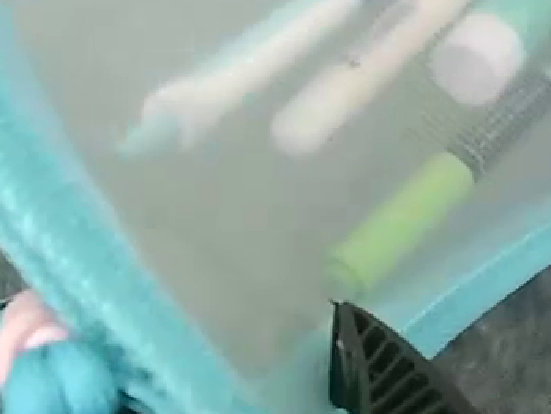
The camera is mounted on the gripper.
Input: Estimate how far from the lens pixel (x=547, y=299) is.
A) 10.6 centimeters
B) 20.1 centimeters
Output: B
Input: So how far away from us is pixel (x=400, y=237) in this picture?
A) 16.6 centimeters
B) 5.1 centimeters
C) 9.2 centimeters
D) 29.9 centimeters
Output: A
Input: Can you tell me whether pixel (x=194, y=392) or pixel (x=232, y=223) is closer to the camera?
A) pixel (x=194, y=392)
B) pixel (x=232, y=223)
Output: A
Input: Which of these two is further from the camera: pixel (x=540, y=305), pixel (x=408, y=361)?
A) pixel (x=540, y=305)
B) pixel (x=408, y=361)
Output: A
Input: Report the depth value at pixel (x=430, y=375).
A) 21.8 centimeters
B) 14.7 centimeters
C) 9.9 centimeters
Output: C
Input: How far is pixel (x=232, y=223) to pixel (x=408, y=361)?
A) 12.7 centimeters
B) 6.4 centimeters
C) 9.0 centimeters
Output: B
